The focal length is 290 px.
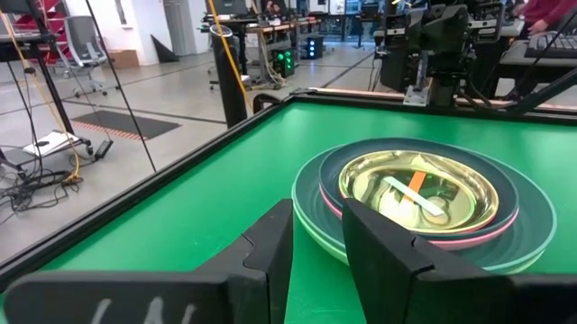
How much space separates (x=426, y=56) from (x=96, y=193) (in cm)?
217.4

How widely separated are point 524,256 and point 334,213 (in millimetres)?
152

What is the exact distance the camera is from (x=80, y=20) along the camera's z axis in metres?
4.02

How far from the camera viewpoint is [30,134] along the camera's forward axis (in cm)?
270.6

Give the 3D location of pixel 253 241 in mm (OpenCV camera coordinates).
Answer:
(-9, 18, 70)

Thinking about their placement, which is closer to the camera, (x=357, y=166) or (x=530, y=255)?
(x=530, y=255)

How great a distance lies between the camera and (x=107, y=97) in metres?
4.12

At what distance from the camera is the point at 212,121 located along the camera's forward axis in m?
3.14

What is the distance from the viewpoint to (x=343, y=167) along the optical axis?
35.7 centimetres

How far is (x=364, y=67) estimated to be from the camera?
16.390ft

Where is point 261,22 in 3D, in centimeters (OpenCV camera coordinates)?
(-40.9, -202.0, 410.6)

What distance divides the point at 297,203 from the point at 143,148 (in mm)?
2674

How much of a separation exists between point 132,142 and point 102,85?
2328 mm

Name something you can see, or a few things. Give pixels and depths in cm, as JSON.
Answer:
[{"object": "small amber plate", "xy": [419, 191], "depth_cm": 32.8}]

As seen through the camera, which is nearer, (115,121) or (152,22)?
(115,121)

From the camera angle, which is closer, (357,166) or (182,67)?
(357,166)

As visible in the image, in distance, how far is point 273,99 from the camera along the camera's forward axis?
72.1cm

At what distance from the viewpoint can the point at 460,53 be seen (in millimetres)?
575
